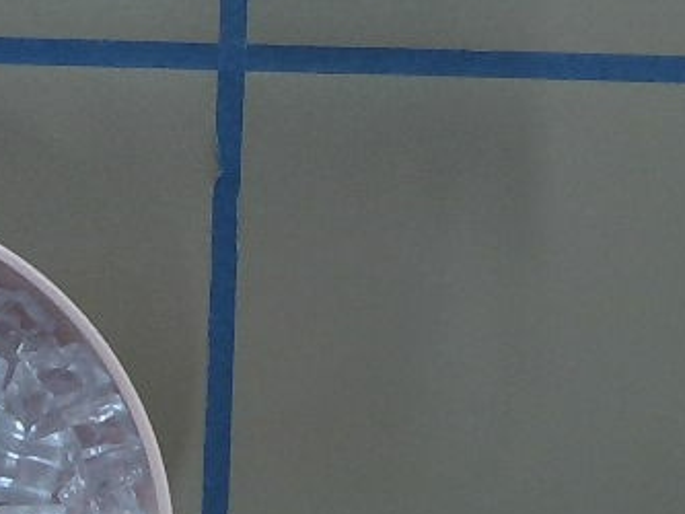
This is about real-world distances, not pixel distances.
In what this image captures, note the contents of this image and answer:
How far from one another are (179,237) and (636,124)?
176mm

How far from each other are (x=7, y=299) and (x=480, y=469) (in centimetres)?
18.5

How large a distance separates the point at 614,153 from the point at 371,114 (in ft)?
0.301

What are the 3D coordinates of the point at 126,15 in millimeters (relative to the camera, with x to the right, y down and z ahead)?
(-81, -91, 356)

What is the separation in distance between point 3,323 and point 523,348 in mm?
190

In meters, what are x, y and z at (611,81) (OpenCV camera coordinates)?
(0.099, -0.065, 0.372)

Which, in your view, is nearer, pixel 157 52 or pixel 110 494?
pixel 110 494

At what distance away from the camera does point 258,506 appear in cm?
35.4

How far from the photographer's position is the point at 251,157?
0.359 m

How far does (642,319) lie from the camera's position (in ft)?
1.215

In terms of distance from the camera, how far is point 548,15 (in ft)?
1.215

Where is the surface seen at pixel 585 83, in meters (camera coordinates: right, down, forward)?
(0.090, -0.064, 0.371)

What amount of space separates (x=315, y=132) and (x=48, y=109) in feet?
0.331

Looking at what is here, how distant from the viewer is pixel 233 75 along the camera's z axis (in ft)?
1.178

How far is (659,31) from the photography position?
1.228 ft

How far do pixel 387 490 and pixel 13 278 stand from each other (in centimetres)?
16.4

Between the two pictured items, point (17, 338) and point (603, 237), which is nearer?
point (17, 338)

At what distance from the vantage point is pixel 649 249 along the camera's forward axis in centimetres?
37.1

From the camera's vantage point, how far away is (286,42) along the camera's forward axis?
0.361m

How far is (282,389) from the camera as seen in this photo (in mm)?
357

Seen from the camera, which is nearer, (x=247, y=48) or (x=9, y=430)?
(x=9, y=430)
